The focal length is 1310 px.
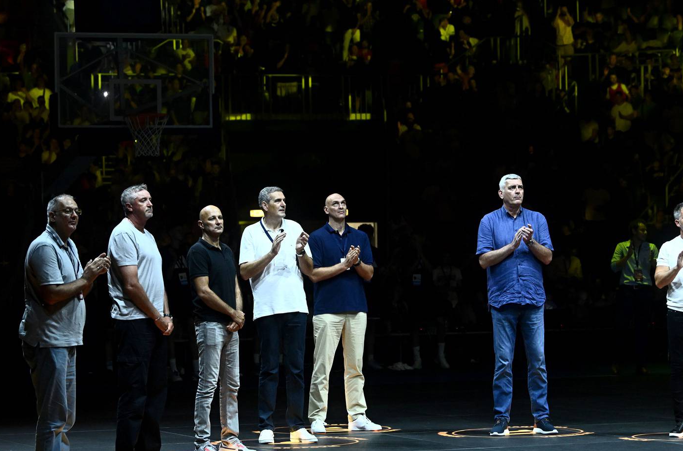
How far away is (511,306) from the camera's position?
39.6 feet

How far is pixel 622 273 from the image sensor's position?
19037 mm

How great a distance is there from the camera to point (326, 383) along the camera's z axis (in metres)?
12.4

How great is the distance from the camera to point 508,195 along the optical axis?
39.5ft

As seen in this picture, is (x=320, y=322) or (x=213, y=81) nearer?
(x=320, y=322)

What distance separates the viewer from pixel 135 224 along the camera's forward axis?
9.44 meters

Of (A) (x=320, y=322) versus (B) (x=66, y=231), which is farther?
(A) (x=320, y=322)

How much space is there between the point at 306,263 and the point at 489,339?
885cm

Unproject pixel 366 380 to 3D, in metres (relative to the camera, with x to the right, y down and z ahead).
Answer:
(0.34, 2.13, 17.93)

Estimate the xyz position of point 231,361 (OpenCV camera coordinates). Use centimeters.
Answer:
(-90, 111, 1065)

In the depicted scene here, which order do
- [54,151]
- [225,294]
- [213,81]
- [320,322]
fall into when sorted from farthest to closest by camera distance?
1. [54,151]
2. [213,81]
3. [320,322]
4. [225,294]

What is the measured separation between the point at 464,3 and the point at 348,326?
14.7 metres

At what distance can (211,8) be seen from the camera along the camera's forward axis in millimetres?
23952

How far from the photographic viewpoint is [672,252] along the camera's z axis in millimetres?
11714

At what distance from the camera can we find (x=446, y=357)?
20552 millimetres

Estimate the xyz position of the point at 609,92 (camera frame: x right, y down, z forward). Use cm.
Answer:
(508, -251, 2489)

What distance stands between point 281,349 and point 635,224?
552 centimetres

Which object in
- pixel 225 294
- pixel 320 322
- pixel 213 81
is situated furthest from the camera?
pixel 213 81

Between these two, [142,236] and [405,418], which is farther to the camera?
[405,418]

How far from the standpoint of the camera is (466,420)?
1325 centimetres

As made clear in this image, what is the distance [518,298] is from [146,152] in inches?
269

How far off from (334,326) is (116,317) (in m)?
3.54

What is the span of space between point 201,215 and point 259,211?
503 inches
